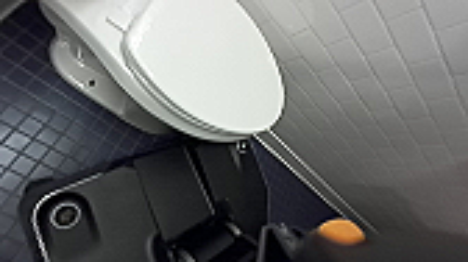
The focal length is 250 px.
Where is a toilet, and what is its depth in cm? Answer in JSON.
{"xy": [168, 59], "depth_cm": 51.8}
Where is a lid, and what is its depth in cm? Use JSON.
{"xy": [196, 51], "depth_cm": 56.4}
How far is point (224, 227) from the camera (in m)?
0.694
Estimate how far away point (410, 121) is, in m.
0.838
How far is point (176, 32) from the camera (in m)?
0.538
